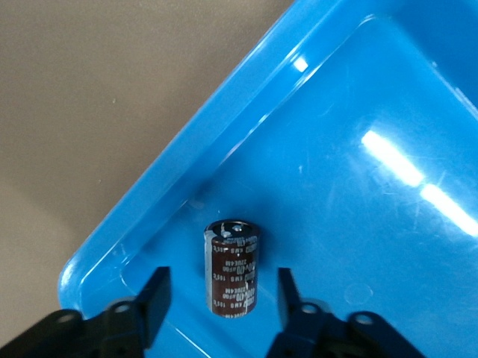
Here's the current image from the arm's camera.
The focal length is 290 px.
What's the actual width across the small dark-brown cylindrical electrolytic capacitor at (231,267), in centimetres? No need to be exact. 3 cm
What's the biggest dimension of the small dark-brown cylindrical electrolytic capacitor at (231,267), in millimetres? 51 mm
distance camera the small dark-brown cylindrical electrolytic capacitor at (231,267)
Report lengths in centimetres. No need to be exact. 14 cm
